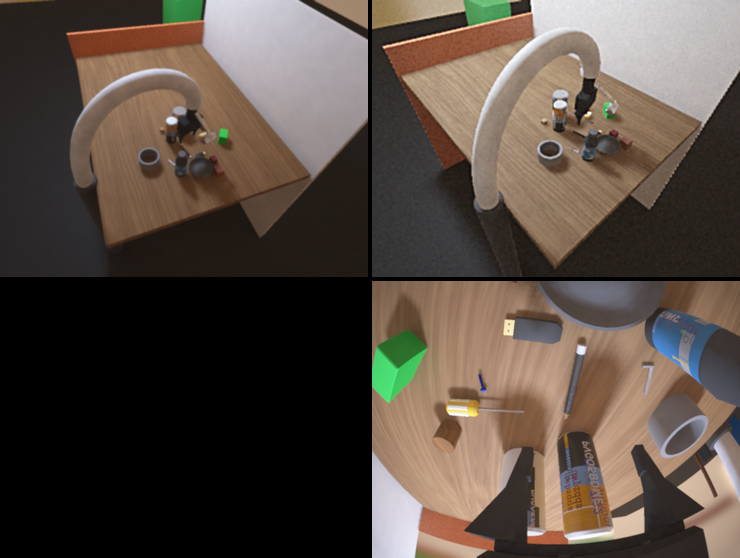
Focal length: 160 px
<question>Is the bottle seen at (x=698, y=350) nearer to the camera than the screwdriver seen at (x=470, y=408), or the other way round?
[A] the bottle [B] the screwdriver</question>
<answer>[A]</answer>
<question>Which one's nearer, the plug seen at (x=533, y=329) or the hex key seen at (x=649, y=375)?
[A] the plug [B] the hex key</question>
<answer>[A]</answer>
<question>How far back from the lens is the spot at (x=469, y=488)?
[A] 51.3 in [B] 26.5 in [C] 13.7 in [D] 99.3 in</question>
<answer>[C]</answer>
<question>The pencil seen at (x=574, y=379) — depth?
[A] 13.3 in [B] 62.4 in [C] 6.1 in [D] 28.8 in</question>
<answer>[C]</answer>
<question>camera to the can seen at (x=582, y=487) distance pls
[A] 22.9 in [B] 6.0 in [C] 11.7 in</question>
<answer>[B]</answer>
<question>Report the depth value at the bolt seen at (x=482, y=384).
[A] 6.1 in [B] 2.8 in</question>
<answer>[A]</answer>
